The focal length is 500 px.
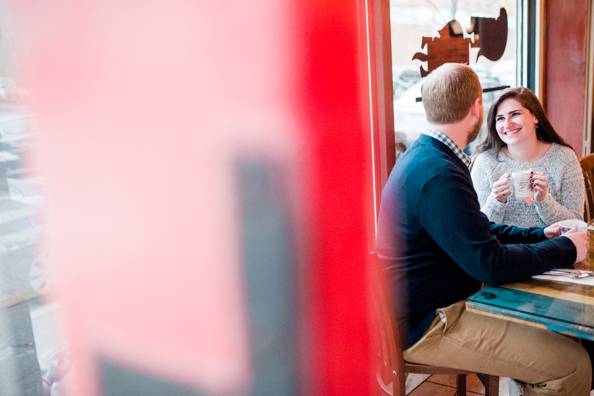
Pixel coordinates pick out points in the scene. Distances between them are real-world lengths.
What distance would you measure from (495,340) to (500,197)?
29.5 inches

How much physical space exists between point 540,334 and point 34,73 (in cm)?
162

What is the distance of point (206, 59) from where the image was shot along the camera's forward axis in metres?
1.47

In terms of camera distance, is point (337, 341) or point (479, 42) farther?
point (479, 42)

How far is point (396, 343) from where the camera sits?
1619mm

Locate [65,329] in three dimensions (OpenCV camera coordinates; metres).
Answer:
(-0.56, 0.32, 1.20)

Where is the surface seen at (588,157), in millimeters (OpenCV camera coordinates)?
(1576, -221, 2684)

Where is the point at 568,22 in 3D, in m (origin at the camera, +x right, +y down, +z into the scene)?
(2.10, -1.36, 3.84)

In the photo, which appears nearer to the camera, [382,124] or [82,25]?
[82,25]

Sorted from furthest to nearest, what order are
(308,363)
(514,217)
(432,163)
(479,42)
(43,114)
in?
(479,42) > (514,217) > (308,363) > (432,163) > (43,114)

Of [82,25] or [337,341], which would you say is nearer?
[82,25]

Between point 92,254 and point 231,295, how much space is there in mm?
499

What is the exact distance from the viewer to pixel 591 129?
13.7 ft

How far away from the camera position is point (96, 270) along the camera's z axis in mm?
1230

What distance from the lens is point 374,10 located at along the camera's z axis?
2.11 metres

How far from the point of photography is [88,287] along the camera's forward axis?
4.02 ft

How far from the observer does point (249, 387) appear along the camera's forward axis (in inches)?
65.8

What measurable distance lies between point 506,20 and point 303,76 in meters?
2.32

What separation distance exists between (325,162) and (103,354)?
1.06 m

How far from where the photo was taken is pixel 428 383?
8.05 ft

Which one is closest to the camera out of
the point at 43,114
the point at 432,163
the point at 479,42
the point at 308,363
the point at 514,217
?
the point at 43,114

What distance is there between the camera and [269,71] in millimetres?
1692

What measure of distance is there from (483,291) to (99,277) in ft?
3.58
